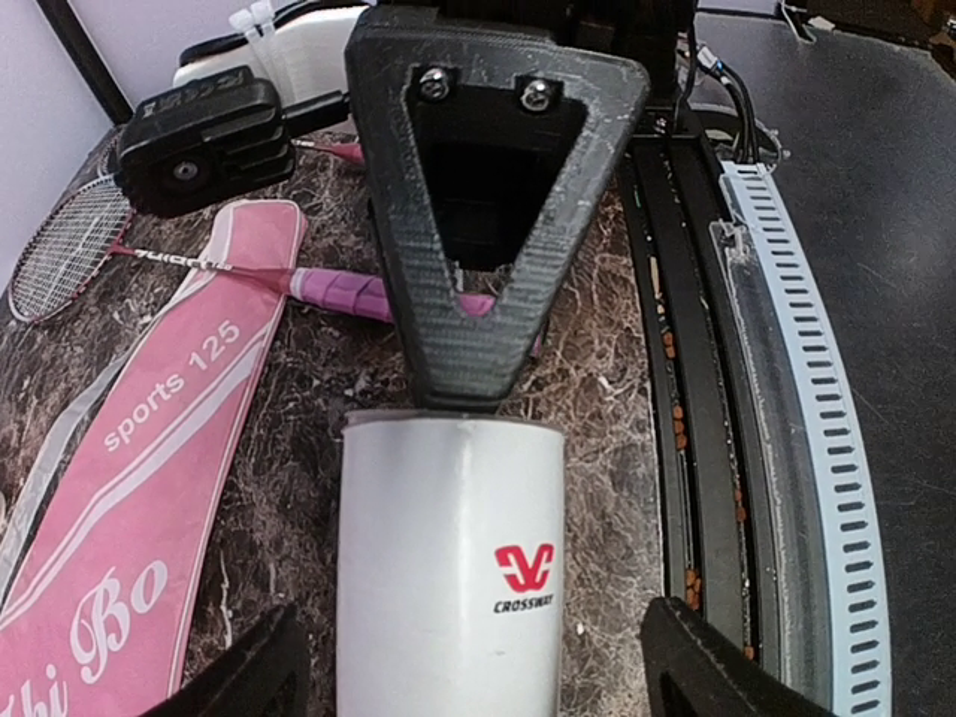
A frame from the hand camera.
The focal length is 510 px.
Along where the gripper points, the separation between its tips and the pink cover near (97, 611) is 9cm.
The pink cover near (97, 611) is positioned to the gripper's left.
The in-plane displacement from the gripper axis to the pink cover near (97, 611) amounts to 23cm to the left and 15cm down.
